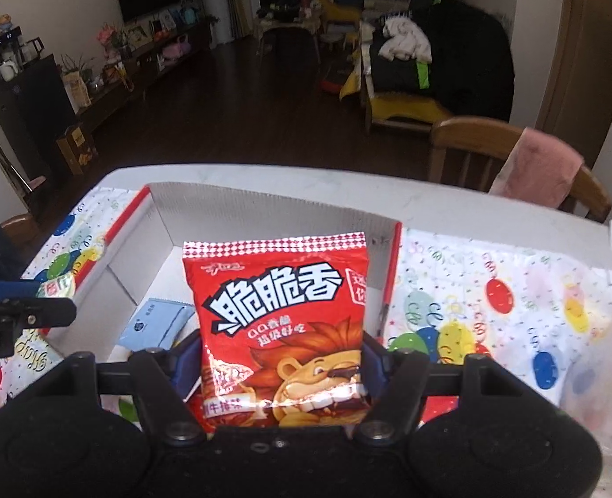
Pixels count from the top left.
Q: what is the distance from camera to pixel (363, 0) minus the distance to pixel (73, 54)
[m]
A: Behind pixel (73, 54), at a greater camera distance, sits pixel (363, 0), by 1.49 m.
Q: From the camera's point of view, is pixel (523, 146) more than 1.4 m away? Return a boolean.
A: false
Q: Guess how far pixel (123, 56) is from the lens. [m]
A: Relative to the camera, pixel (123, 56) sits at a depth of 2.38 m.
Q: Tell me the distance between pixel (73, 54) and pixel (540, 102). [m]
A: The Euclidean distance from pixel (73, 54) to pixel (540, 102) measures 3.51 m.
